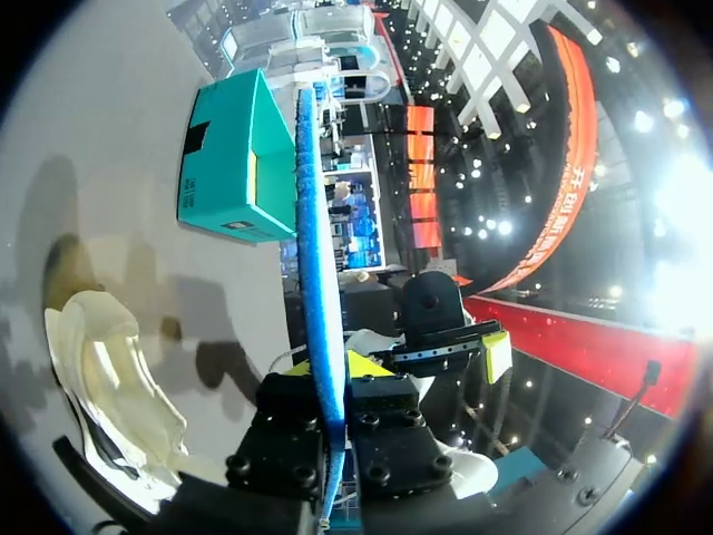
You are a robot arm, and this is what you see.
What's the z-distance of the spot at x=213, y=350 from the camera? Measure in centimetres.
38.4

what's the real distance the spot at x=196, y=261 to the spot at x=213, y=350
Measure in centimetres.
17.4

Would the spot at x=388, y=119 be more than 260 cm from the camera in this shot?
Yep

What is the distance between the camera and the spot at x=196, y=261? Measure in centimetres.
37.0

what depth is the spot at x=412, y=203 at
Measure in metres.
6.660

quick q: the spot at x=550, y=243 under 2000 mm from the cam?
Nope

